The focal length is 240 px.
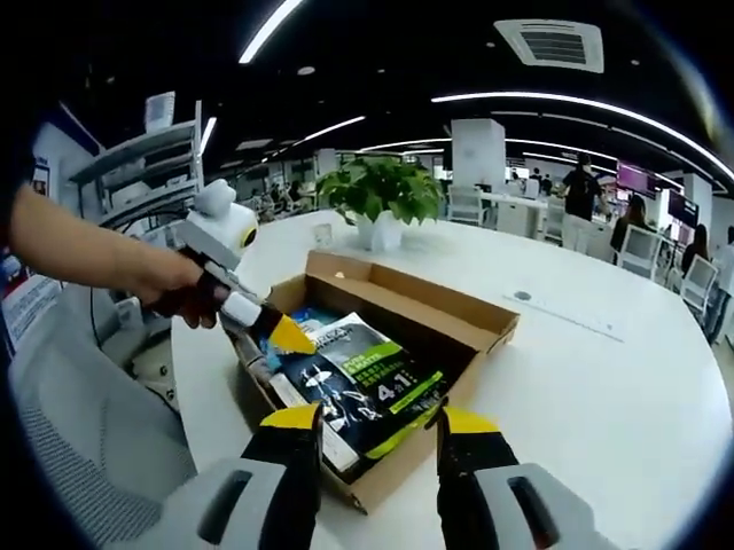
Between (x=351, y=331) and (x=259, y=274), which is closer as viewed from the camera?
(x=351, y=331)

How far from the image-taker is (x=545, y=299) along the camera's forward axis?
427 mm

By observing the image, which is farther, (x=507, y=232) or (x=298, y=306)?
(x=507, y=232)

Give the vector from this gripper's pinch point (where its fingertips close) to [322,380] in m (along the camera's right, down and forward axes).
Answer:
(-0.058, 0.020, 0.070)

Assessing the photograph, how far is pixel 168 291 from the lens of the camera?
0.576 feet

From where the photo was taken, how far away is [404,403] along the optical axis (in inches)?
7.25

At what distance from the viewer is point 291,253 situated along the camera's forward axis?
0.80m

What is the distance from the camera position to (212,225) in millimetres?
180

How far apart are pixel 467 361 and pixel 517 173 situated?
21.621ft

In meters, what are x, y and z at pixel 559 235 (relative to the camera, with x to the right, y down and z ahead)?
(2.173, -0.701, 2.244)

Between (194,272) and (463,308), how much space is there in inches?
13.90

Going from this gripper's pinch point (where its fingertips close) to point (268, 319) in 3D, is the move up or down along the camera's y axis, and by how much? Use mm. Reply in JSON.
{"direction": "up", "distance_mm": 33}

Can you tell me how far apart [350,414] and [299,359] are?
78 mm

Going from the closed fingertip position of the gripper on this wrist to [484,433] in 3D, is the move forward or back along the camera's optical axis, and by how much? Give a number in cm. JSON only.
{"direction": "back", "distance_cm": 5.3}

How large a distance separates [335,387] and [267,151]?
22.874 ft

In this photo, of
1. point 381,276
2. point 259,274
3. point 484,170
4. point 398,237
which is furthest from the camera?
point 484,170

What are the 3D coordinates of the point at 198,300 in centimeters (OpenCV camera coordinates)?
(-16.5, 0.6, 18.2)

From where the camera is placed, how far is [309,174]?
5.79 metres

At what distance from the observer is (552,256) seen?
67.4cm

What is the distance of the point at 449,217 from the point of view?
3195 millimetres

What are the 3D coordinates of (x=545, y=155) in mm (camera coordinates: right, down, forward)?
(4333, -3583, 4365)

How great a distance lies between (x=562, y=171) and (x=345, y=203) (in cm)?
669.5

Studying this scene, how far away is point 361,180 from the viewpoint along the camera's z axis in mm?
592

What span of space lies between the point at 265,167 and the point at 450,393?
6956 millimetres

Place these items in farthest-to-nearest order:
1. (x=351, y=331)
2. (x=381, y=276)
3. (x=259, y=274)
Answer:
(x=259, y=274)
(x=381, y=276)
(x=351, y=331)

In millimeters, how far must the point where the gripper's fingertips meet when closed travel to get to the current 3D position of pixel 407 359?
108

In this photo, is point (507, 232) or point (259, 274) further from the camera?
point (507, 232)
